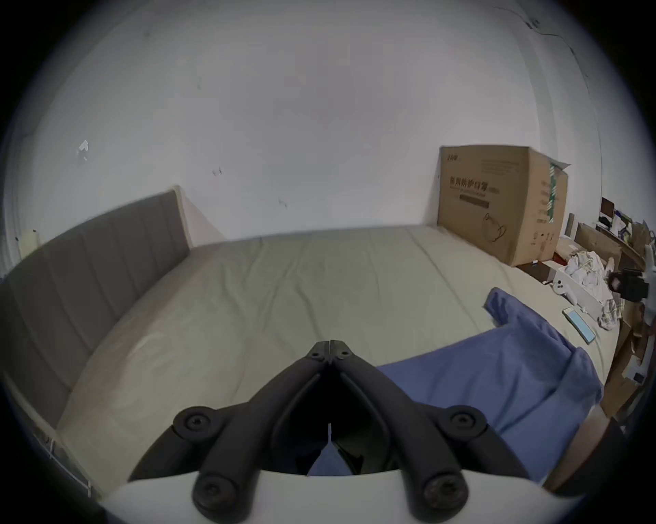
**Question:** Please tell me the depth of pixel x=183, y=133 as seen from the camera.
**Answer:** 0.683m

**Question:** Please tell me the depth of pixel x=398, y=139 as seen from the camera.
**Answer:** 0.865m

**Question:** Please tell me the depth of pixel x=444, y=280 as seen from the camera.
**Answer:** 0.527m

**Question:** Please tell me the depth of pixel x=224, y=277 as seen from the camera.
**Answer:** 0.610m

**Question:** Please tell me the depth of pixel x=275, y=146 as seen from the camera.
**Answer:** 0.818m

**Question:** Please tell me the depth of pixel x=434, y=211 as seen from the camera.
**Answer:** 1.077m

